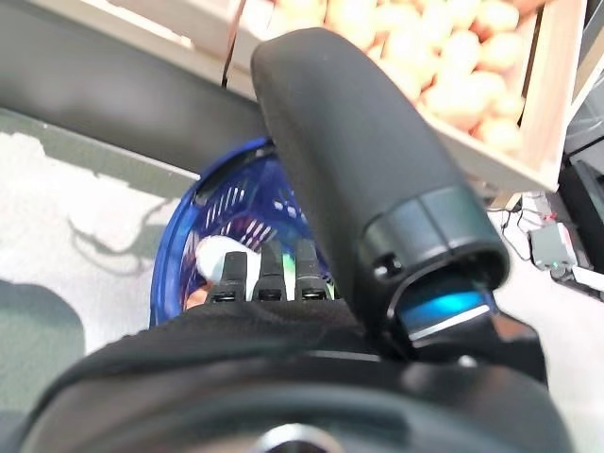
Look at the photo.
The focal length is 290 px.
Tell me which of the point at (531, 22) and the point at (527, 259) sits nearer to the lens.
the point at (531, 22)
Can you tell if the point at (102, 53) is closer to the camera than the point at (569, 416)? True or false?
true
i need the depth for the point at (580, 427)
Measure in centimetres.
roughly 85 centimeters
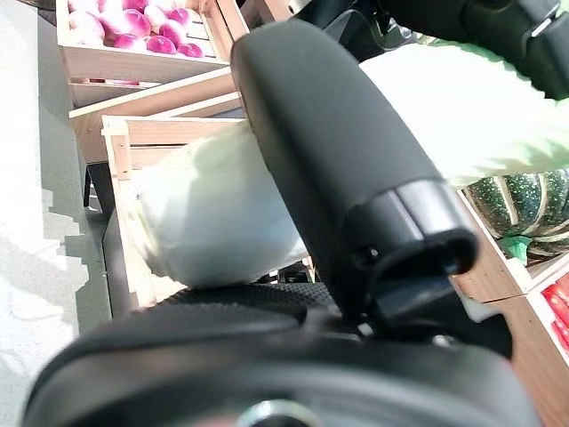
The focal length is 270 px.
Tell me which of the point at (557, 72) and the point at (406, 187) sits nearer to the lens.
the point at (406, 187)
Can you tell if the point at (320, 20) is closer to the camera than the point at (328, 122)? True or false?
false
i need the depth for the point at (189, 207)
Measure in centimetres.
roughly 9 centimeters
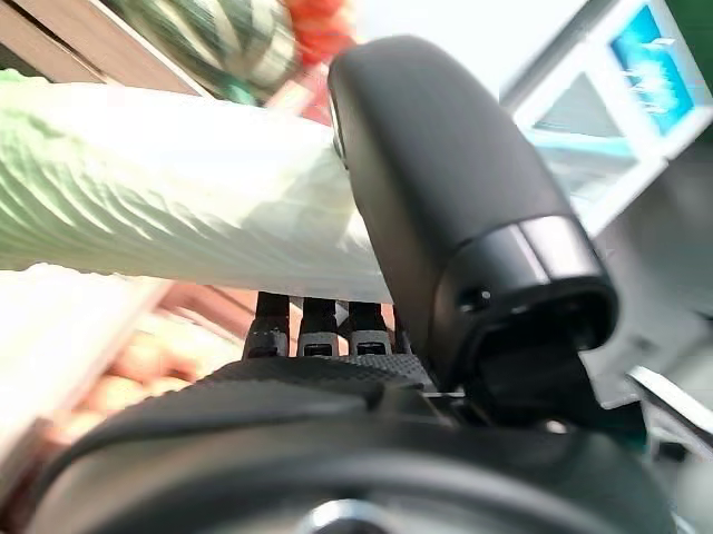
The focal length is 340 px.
Tell me which of the point at (126, 228) and the point at (495, 279) sits nearer to the lens.
the point at (495, 279)
Can you tell if the point at (438, 267) is closer to the camera than the point at (271, 156)? True or false?
true
i need the depth for the point at (250, 158)
Measure in centimetres.
roughly 12 centimeters
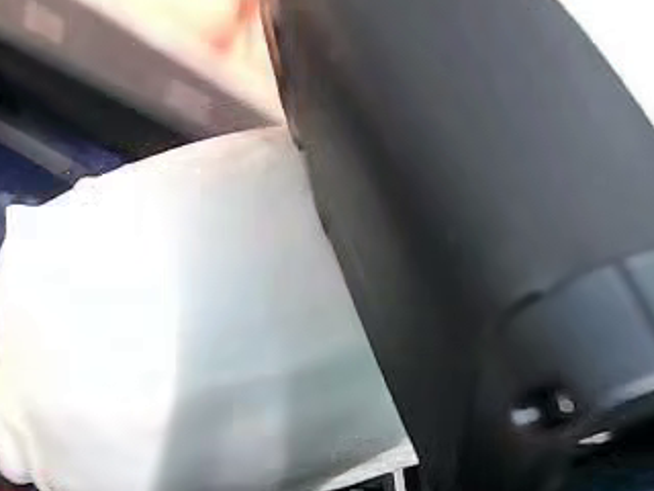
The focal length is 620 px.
Tell me which of the point at (131, 330) and the point at (587, 183) sits nearer to the lens.
the point at (587, 183)
Can you tell if the point at (50, 183) is closer to the camera than the point at (573, 266)? True or false?
false
i need the depth for the point at (240, 346)
Measure in centimetres.
roughly 9 centimeters
